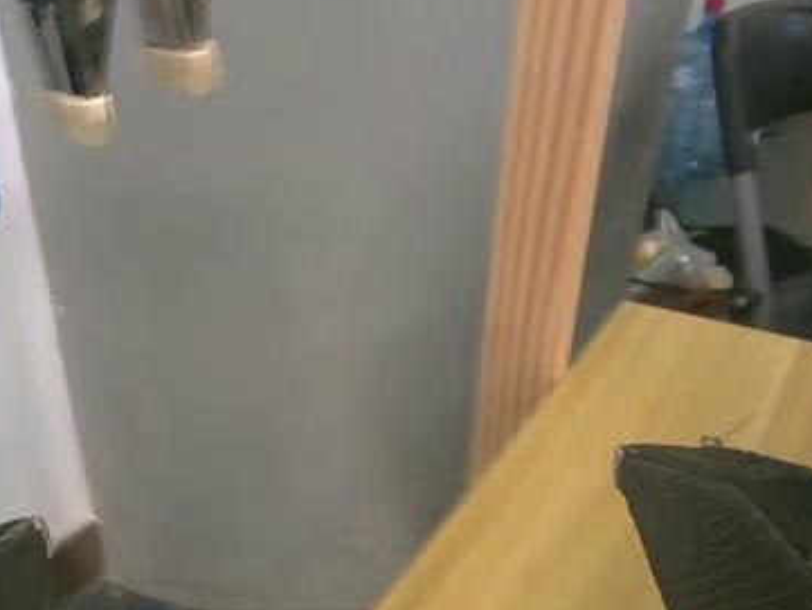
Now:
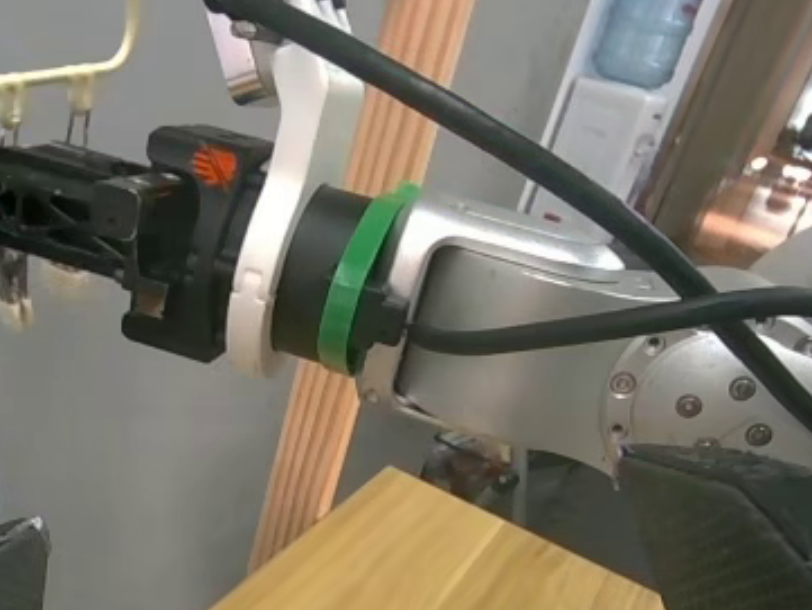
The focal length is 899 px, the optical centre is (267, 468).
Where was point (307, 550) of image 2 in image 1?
[554, 422]
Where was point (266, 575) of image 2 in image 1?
[511, 462]
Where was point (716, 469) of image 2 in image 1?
on the gripper
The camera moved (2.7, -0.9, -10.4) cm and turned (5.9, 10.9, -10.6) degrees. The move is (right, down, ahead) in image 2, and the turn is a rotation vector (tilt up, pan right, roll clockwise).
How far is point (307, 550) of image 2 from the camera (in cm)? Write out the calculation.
Same point in image 1: (554, 422)
Lens distortion: small
Corrected for the turn = (554, 422) rotated by (-5.9, -10.9, 10.6) degrees = (371, 551)
Parallax in x = 371 − 307 = 64 px
Pixels from centre = 371 − 267 = 104 px
Depth = (focal length × move right − pixels from centre × move ahead) / parallax = (899 × 2.7 − 104 × (-10.4)) / 64 = (2427.3 − (-1081.6)) / 64 = 3508.9 / 64 = 54.8 cm
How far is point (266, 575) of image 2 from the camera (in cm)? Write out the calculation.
Same point in image 1: (511, 462)
Lens distortion: small
Corrected for the turn = (511, 462) rotated by (-5.9, -10.9, 10.6) degrees = (325, 582)
Parallax in x = 325 − 266 = 59 px
Pixels from centre = 325 − 267 = 58 px
Depth = (focal length × move right − pixels from centre × move ahead) / parallax = (899 × 2.7 − 58 × (-10.4)) / 59 = (2427.3 − (-603.2)) / 59 = 3030.5 / 59 = 51.4 cm
